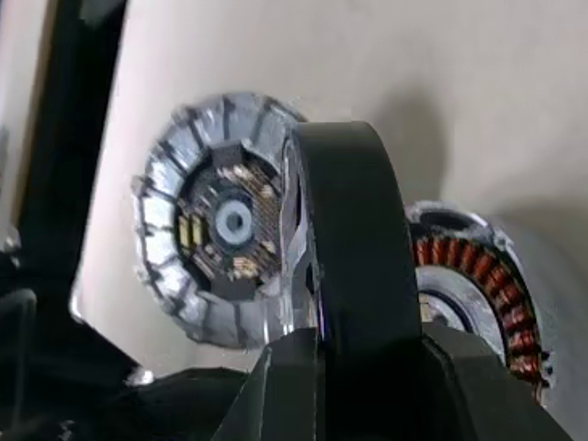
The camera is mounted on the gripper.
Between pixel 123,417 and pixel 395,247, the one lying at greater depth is pixel 123,417.
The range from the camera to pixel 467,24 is 22.1 centimeters.
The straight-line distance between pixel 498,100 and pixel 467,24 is 3.4 centimeters.
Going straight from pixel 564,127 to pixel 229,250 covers 11.5 centimeters.
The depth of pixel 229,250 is 22.6 centimeters.
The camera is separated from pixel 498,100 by 20.3 centimeters.
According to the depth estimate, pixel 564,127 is 18.0 centimeters from the camera.
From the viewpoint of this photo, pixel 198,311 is 22.9 centimeters away.
